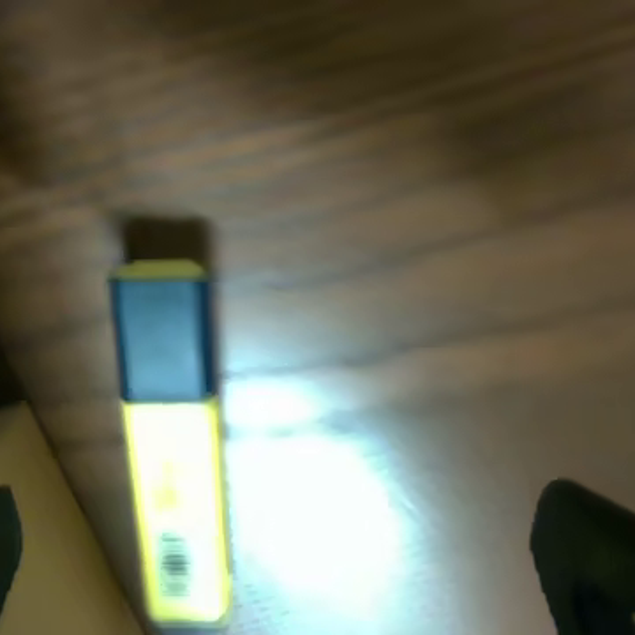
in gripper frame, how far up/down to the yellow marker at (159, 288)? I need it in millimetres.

up: 21

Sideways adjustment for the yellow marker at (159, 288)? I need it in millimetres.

left: 26

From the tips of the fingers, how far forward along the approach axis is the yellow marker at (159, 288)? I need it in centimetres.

5.3

